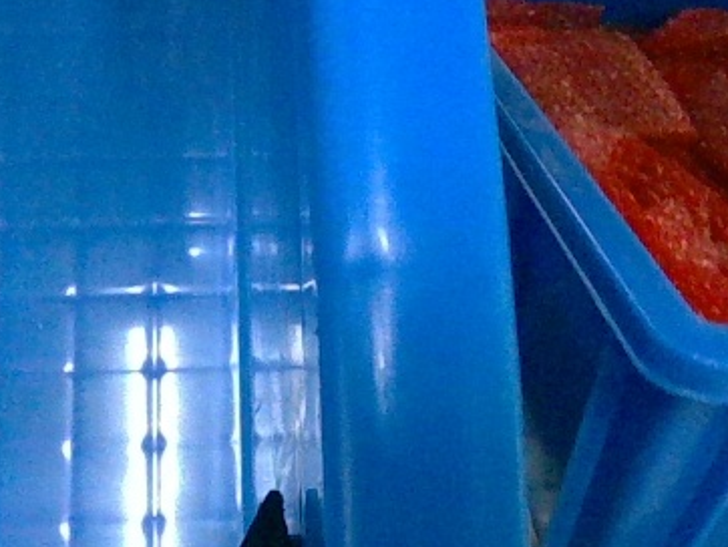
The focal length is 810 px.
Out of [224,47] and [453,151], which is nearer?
[453,151]

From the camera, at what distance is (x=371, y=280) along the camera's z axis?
0.068 metres

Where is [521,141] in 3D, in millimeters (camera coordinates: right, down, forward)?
(55, -46, 295)

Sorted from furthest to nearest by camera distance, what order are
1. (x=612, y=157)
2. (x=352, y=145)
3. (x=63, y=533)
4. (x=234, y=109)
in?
(x=612, y=157)
(x=234, y=109)
(x=63, y=533)
(x=352, y=145)

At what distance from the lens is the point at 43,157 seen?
0.235 m

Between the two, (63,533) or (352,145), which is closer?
(352,145)

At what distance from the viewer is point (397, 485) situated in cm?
6.4

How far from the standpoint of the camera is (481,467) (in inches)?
2.55

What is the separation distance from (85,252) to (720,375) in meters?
0.181

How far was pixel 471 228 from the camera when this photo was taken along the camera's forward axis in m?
0.069

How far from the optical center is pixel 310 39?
73 mm

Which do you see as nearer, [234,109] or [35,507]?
[35,507]

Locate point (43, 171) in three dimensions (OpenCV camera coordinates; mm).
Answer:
(-95, -30, 234)

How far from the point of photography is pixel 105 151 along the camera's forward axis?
0.239 meters

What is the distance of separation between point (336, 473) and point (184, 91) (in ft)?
0.667

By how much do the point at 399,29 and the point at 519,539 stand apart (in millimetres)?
45

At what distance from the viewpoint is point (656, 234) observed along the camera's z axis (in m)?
0.400

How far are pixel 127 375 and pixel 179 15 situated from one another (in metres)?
0.115

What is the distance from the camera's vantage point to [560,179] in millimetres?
280

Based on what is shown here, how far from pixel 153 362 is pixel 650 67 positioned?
476 mm

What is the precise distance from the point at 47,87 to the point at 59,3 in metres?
0.029

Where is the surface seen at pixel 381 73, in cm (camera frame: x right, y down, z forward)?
(0.1, -1.7, 7.2)

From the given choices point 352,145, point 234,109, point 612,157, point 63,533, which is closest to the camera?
point 352,145
